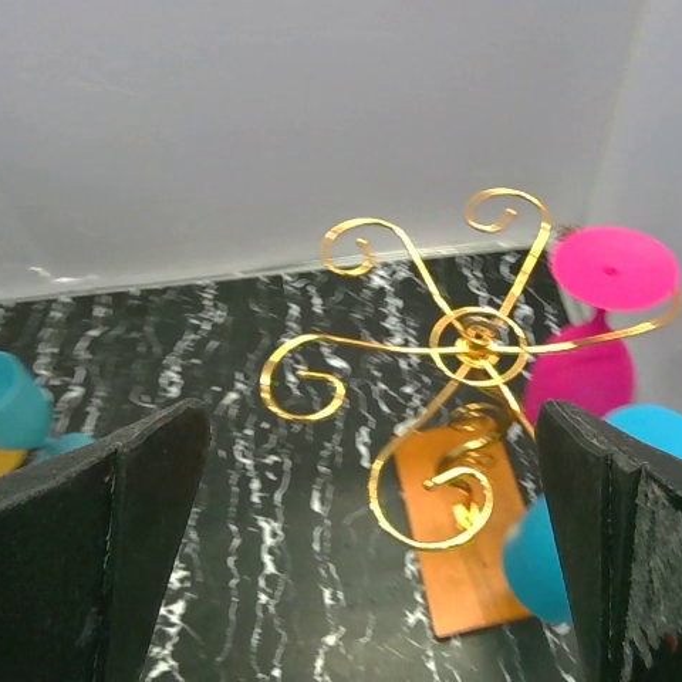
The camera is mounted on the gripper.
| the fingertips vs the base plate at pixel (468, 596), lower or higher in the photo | Higher. |
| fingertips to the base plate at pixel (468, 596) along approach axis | 0.07 m. |
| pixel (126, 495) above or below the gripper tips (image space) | Below. |
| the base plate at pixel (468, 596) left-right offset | Right: 0.07 m. |
